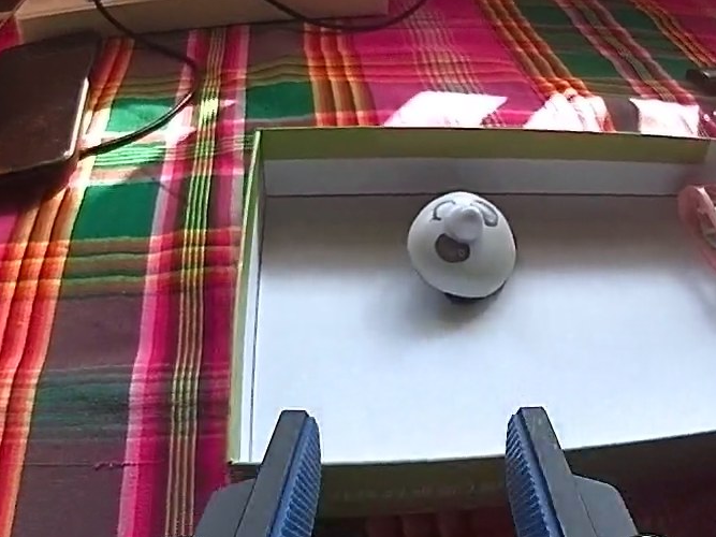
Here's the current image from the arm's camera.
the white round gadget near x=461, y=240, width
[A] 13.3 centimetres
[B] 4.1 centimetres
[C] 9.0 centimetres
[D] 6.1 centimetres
B
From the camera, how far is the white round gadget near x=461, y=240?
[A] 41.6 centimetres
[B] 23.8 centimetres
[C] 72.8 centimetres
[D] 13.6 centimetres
B
